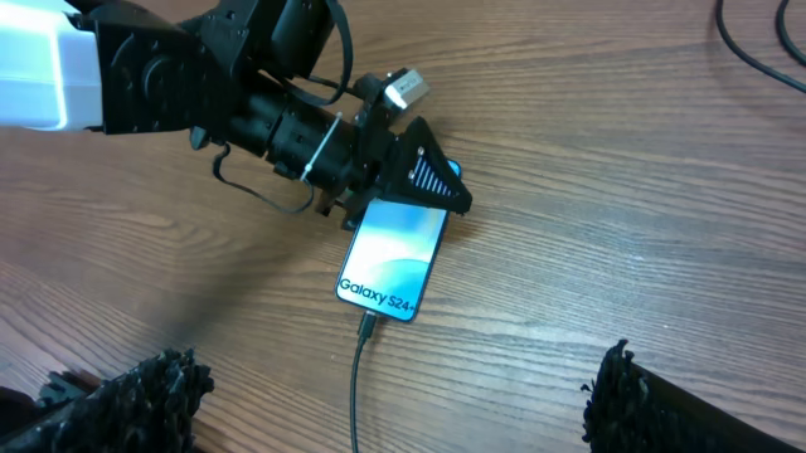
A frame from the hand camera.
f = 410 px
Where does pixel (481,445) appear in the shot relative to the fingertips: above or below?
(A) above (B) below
B
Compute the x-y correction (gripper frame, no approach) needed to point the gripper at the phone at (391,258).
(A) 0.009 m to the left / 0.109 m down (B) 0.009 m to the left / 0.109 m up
A
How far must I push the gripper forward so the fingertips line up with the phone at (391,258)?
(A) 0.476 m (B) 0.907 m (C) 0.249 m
C
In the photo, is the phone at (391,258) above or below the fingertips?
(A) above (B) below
A
